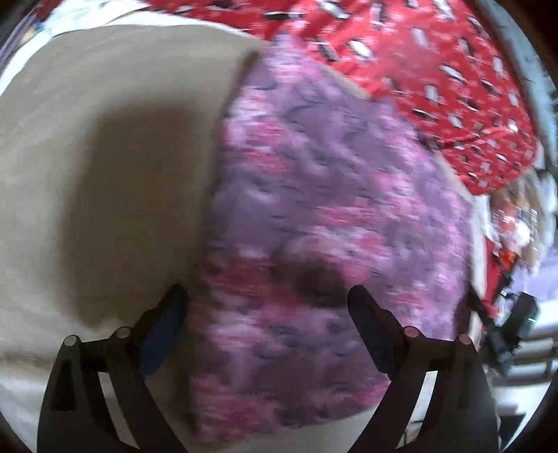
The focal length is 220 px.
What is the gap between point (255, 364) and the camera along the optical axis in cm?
9.8

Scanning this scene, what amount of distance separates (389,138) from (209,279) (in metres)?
0.205

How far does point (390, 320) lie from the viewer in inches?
3.03

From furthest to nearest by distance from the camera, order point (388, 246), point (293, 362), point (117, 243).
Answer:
point (388, 246)
point (293, 362)
point (117, 243)

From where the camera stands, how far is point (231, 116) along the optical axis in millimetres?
113

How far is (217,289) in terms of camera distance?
100 mm

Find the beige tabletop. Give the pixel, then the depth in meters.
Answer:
(105,146), 0.088 meters

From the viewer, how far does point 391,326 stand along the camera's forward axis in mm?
73

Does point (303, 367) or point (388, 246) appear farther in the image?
point (388, 246)

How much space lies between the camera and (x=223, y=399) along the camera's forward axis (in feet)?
0.283

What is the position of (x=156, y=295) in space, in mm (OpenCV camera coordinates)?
(-55, 32, 90)

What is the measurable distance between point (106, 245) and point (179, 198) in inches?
1.79

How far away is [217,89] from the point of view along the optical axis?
0.121 m

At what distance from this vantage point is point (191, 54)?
0.118 m

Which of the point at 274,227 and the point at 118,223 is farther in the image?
the point at 274,227

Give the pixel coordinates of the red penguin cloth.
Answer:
(436, 70)

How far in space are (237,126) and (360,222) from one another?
104mm

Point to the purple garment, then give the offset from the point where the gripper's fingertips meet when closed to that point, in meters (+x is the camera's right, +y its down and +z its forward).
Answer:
(324, 223), offset (0.034, -0.038, 0.001)

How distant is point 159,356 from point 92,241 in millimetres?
64

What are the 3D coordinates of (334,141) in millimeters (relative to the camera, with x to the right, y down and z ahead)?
(48, -64, 146)
